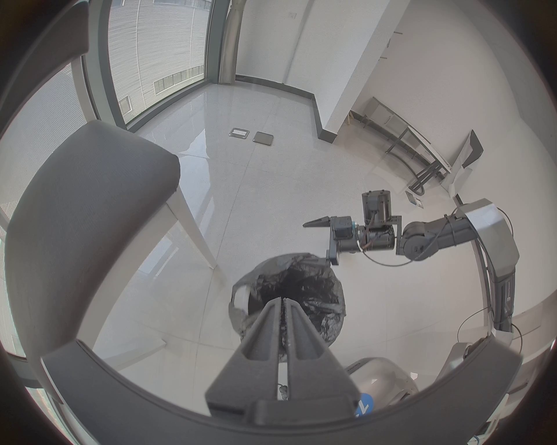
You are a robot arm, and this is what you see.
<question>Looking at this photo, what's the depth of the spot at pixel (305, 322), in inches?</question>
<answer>2.5 in.</answer>
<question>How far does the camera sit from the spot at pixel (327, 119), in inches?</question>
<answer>40.5 in.</answer>
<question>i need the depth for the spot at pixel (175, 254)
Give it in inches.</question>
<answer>18.6 in.</answer>
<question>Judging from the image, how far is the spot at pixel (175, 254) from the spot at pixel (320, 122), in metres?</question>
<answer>1.432 m.</answer>
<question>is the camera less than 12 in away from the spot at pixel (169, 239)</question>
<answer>No.</answer>
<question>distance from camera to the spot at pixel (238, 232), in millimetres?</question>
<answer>580 mm.</answer>
